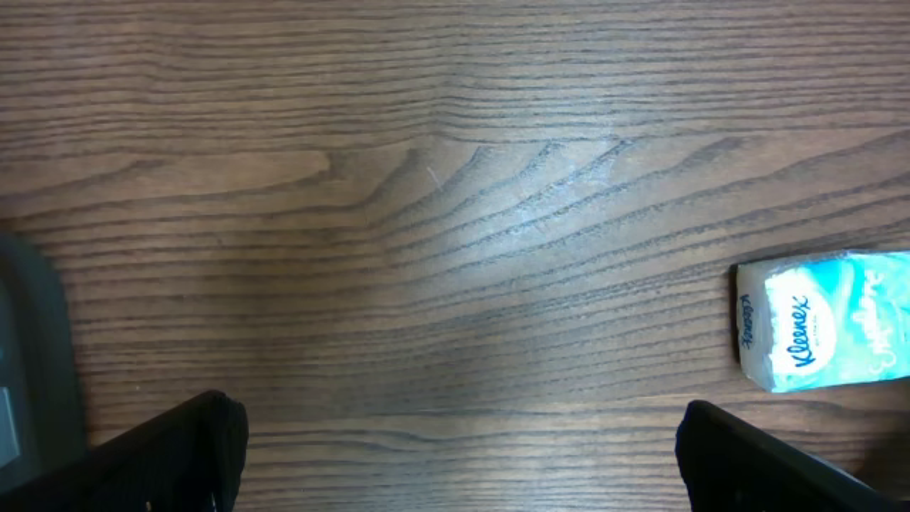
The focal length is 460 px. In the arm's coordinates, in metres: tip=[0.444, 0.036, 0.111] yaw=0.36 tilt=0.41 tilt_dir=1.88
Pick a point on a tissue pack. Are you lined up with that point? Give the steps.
Tissue pack: at (822, 303)
Going straight down, the gripper lands at: (449, 319)
Error right in the image ≈ 0.151 m
Error up in the image ≈ 0.013 m
Image right, in the arm's axes = (cos(yaw), sin(yaw)) = (cos(0.36), sin(0.36)) = (0.936, 0.352)
Image up, in the arm's axes = (-sin(yaw), cos(yaw)) = (-0.352, 0.936)
Move = error right * image right + error up * image up = 0.151 * (0.936, 0.352) + 0.013 * (-0.352, 0.936) = (0.137, 0.065) m
Target = tip + move = (0.444, 0.036) + (0.137, 0.065) = (0.581, 0.101) m
Length of the move = sqrt(0.137^2 + 0.065^2) = 0.152 m
Lined up (within 0.02 m)? 0.152 >= 0.02, so no
